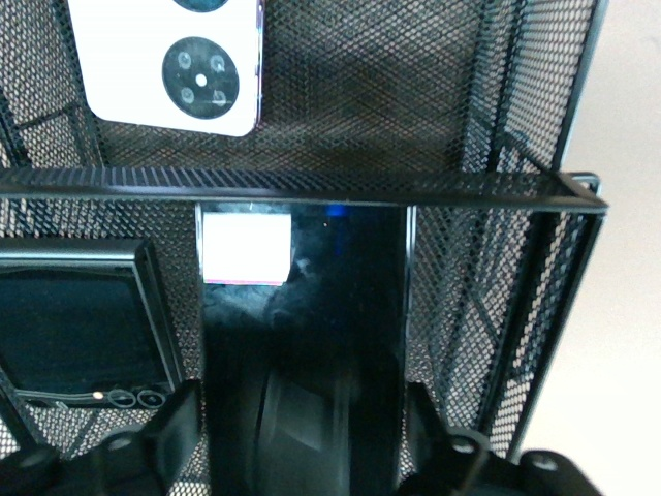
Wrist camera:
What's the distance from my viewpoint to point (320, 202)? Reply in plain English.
The z-distance from the camera to point (320, 202) is 11.9 centimetres.
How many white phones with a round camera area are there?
There is one white phone with a round camera area.
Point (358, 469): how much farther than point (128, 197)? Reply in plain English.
Measured from the camera, point (358, 469) sits behind point (128, 197) by 3.9 centimetres.
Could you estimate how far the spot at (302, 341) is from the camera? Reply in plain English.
The camera is separated from the spot at (302, 341) by 14.4 centimetres.
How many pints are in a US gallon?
There are eight pints in a US gallon.
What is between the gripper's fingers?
A glossy black, phone-like object is between the gripper's fingers.
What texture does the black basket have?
The black basket has a mesh texture full of small holes.
